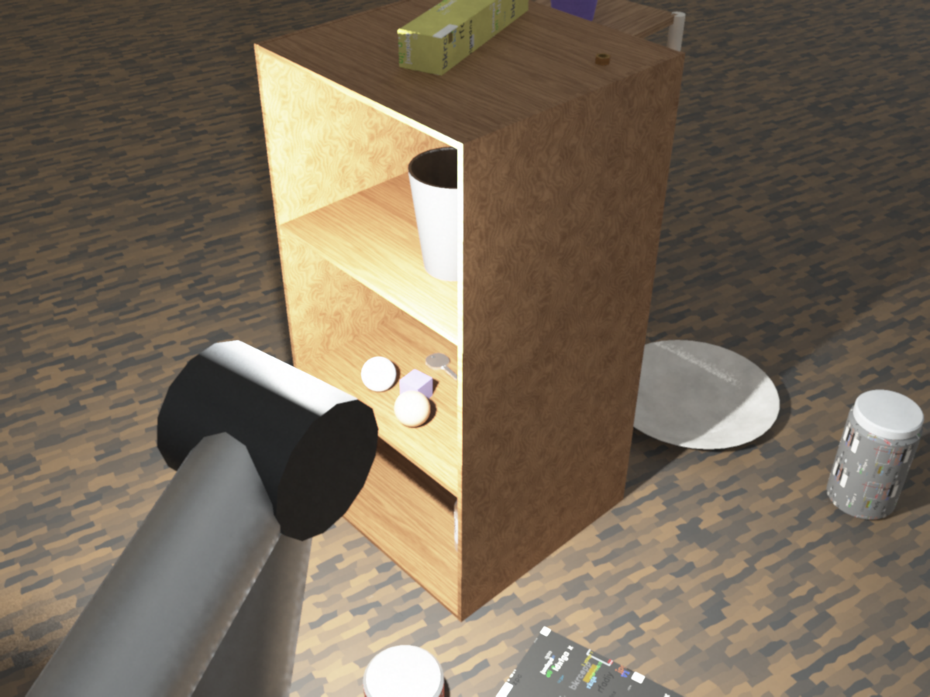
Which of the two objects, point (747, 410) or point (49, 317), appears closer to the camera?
point (747, 410)

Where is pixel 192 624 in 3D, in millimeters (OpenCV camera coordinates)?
(-166, 168, 621)

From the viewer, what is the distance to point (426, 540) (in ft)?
4.137

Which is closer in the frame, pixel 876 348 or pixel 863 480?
pixel 863 480

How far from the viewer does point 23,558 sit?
4.077 feet

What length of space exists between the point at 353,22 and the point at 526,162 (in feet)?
0.920

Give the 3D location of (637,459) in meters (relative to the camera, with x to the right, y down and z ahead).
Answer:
(0.234, 0.151, 1.387)

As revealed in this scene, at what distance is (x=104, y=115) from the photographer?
7.402 feet

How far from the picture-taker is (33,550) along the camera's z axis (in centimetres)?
125.4

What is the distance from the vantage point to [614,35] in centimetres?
100.2

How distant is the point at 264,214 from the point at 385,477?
0.753m

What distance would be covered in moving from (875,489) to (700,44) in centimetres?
165.3

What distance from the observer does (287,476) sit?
0.684 m

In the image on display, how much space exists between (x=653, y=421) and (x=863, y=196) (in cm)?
83.8

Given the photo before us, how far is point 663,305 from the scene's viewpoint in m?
1.679

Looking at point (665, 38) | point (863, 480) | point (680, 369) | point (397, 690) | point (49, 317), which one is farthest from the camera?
point (665, 38)

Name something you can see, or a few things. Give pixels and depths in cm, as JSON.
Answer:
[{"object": "box", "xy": [453, 32], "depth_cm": 91.5}, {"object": "key", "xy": [440, 363], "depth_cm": 121.8}]

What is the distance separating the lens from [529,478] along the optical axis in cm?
112.9
